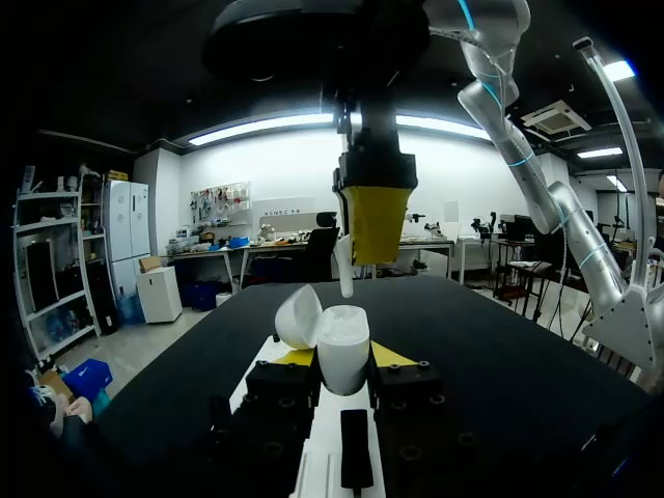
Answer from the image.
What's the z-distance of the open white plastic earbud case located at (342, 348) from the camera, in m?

0.09 m

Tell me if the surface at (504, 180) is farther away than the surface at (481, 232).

yes

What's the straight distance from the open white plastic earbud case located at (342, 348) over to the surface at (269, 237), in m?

3.11 m

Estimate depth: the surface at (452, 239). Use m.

2.51 m

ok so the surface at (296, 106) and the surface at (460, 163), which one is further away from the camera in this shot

the surface at (460, 163)

